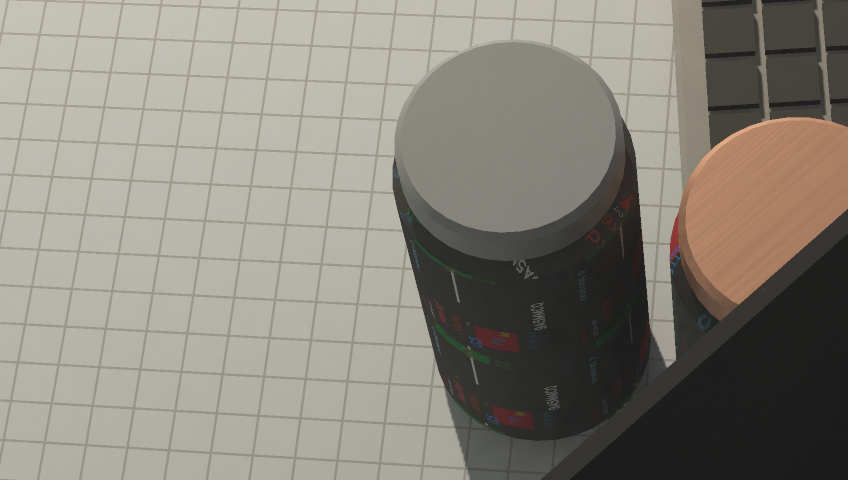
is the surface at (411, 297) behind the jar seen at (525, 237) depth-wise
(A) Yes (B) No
A
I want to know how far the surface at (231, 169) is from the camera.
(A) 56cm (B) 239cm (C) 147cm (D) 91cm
D
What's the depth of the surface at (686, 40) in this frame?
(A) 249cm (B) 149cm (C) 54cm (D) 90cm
D
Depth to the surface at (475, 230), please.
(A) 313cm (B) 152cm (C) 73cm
C
